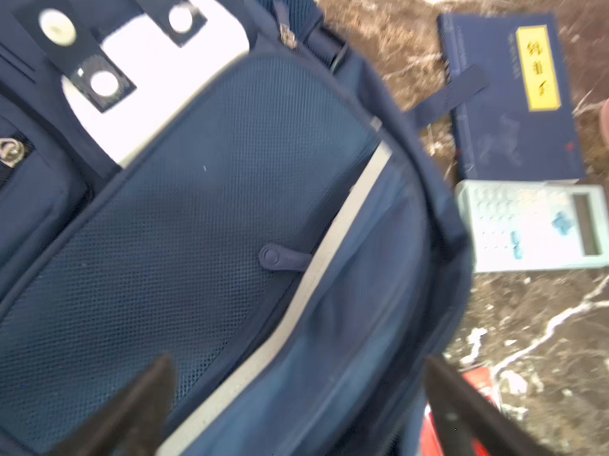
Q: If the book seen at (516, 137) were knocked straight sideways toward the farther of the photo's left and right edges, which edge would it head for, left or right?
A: Left.
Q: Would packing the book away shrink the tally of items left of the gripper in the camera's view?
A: No.
